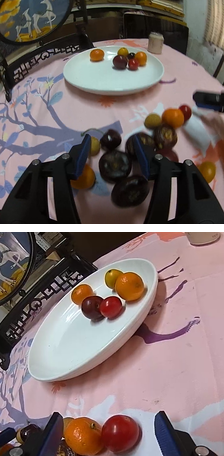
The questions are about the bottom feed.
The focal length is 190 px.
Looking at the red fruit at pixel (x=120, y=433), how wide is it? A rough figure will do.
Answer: 0.03 meters
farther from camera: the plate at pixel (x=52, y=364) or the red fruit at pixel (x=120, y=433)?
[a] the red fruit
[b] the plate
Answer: b
